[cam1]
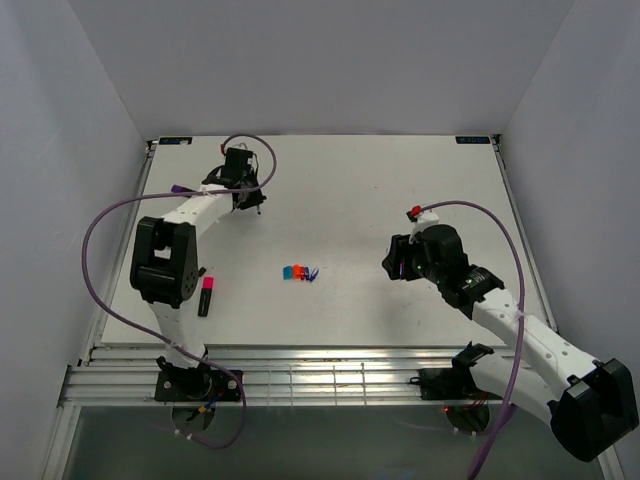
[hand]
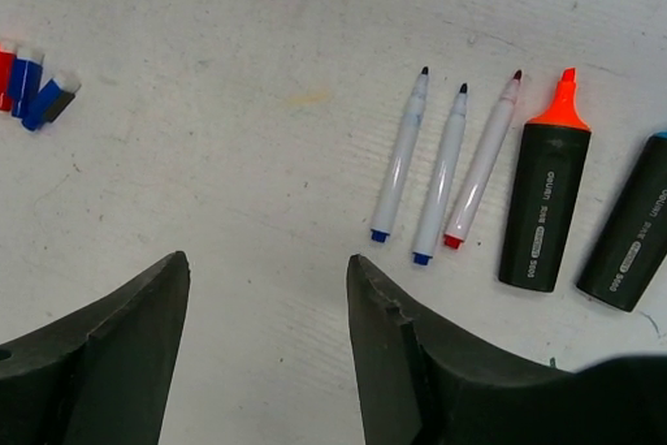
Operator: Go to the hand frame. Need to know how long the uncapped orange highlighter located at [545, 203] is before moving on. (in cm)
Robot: 10.0 centimeters
